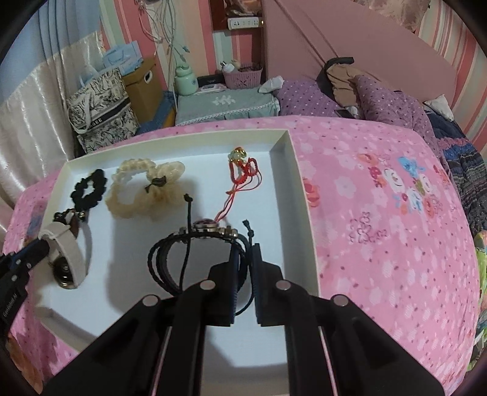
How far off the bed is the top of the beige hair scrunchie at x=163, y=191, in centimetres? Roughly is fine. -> Roughly 4 centimetres
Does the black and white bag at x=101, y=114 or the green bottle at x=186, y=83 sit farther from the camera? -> The green bottle
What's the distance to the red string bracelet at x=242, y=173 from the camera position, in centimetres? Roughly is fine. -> Roughly 20 centimetres
